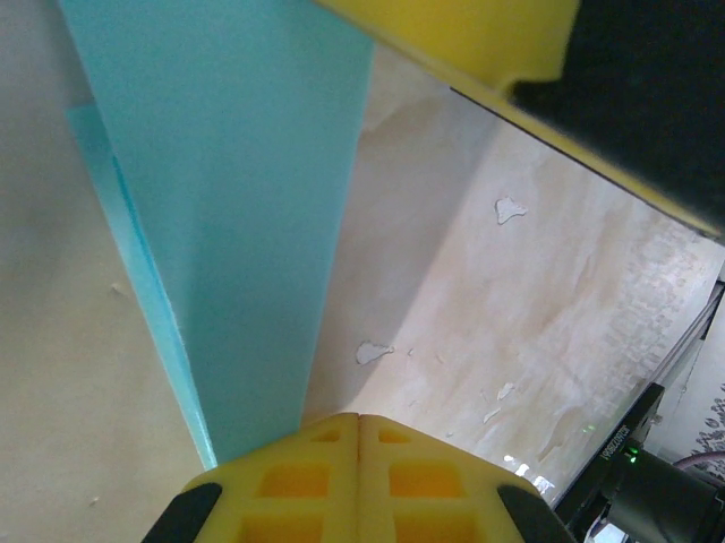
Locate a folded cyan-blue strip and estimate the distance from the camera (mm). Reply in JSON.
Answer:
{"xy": [228, 204], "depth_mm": 60}

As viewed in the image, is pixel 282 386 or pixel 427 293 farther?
pixel 427 293

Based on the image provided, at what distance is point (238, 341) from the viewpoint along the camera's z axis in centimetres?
6.8

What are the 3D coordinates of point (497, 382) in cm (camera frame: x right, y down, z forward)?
(4.8, 3.6, 14.9)

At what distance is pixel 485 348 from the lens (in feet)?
0.438

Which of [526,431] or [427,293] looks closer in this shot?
[427,293]

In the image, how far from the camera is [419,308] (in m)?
0.103

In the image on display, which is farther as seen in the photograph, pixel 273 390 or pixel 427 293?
pixel 427 293

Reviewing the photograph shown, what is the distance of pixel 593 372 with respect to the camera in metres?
0.232

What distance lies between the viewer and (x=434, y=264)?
101mm

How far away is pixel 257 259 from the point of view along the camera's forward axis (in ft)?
0.217

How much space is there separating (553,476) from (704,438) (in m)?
0.482

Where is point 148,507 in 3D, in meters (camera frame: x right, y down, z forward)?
(-0.033, 0.037, 0.070)

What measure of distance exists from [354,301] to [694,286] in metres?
0.400

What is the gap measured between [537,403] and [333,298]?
14.0cm

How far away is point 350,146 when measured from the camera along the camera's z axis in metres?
0.072

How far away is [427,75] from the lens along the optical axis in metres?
0.079

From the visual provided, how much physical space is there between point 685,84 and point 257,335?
0.198 feet
